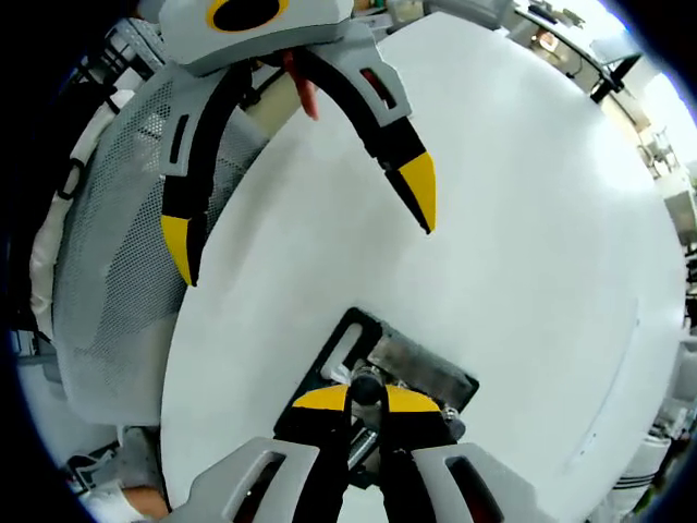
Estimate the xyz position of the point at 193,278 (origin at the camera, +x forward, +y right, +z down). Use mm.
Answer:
(118, -104, 1)

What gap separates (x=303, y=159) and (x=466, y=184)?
0.163 metres

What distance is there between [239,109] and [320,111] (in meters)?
0.092

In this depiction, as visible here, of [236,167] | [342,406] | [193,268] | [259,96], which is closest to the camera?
[342,406]

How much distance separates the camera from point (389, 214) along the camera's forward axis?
0.196 meters

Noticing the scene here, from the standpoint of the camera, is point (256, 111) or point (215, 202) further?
point (256, 111)

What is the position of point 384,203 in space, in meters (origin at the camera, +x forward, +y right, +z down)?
(0.197, 0.022, -0.065)

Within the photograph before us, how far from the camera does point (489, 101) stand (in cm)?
20.3

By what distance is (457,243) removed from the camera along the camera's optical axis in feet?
0.627

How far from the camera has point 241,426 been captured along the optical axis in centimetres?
18.7

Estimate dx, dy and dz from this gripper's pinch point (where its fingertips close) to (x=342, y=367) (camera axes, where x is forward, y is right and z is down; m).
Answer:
(0.027, -0.016, 0.002)

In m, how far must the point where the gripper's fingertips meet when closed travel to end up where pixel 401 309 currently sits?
0.078

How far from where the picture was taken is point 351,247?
0.195 m

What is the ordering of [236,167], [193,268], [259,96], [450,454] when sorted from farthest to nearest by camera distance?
[259,96] > [236,167] > [193,268] > [450,454]

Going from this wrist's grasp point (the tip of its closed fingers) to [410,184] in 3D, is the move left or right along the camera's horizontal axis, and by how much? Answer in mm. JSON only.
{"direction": "right", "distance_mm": 23}

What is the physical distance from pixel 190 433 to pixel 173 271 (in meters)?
0.214

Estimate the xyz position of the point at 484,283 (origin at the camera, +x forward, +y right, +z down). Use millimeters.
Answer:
(187, 112, 7)

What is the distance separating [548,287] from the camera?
0.599 feet

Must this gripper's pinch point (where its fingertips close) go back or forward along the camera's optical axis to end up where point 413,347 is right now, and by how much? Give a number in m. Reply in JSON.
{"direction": "forward", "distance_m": 0.034}

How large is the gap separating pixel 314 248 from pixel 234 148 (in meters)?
0.151

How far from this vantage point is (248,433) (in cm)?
18.6

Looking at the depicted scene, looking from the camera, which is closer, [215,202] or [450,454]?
[450,454]

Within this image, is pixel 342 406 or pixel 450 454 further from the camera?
pixel 342 406

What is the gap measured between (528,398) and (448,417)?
13.6 cm

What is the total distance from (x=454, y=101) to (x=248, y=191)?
0.856ft

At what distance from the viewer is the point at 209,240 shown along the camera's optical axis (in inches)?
8.03

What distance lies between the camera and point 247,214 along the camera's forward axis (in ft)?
0.667
